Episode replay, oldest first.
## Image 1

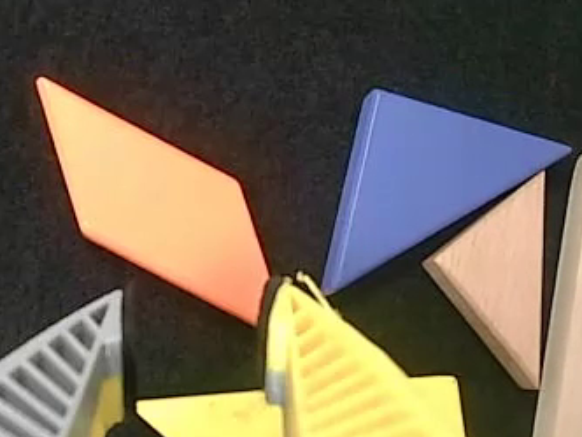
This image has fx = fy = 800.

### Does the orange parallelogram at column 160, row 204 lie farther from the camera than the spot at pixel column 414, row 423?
Yes

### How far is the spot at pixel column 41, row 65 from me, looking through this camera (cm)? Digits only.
17.0

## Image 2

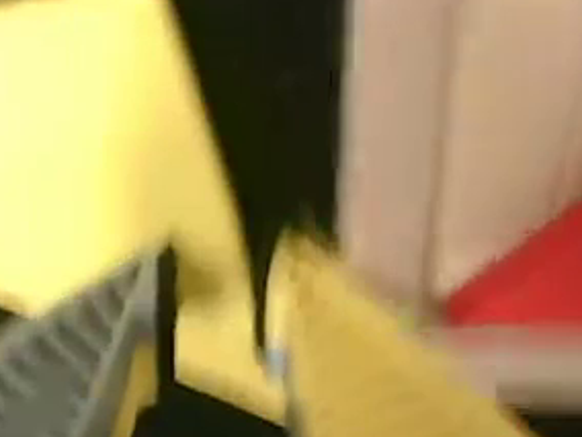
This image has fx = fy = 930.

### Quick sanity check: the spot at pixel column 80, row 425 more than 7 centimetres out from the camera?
Yes

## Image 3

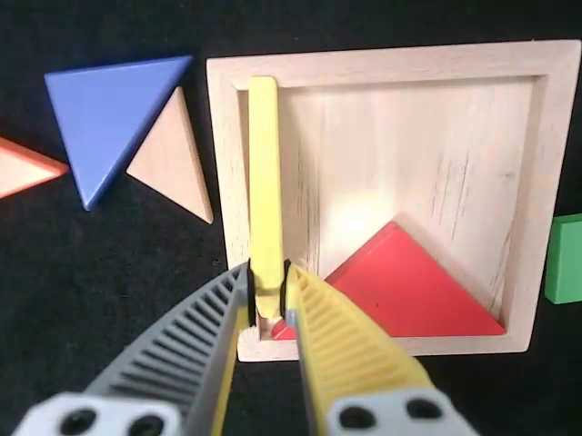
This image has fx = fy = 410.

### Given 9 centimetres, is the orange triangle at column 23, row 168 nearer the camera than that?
No

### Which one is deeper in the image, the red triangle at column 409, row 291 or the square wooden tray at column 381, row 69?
red triangle

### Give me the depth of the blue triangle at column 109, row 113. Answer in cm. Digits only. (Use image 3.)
13.3

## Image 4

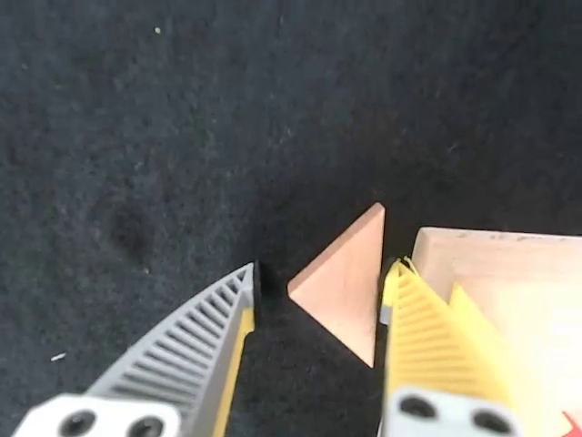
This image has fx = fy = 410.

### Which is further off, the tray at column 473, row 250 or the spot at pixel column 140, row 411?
tray at column 473, row 250

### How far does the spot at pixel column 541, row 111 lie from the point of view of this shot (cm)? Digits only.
9.8

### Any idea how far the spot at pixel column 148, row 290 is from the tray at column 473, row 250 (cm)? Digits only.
8.7

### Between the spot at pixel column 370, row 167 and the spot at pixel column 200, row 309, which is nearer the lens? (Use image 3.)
spot at pixel column 200, row 309

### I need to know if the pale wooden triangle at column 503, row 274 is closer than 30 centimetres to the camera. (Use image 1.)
Yes

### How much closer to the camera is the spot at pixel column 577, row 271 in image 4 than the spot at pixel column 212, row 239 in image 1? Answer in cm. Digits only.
6.2

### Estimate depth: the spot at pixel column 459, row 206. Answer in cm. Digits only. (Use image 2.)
11.6

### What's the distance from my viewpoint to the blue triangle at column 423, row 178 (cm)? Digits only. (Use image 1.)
18.0

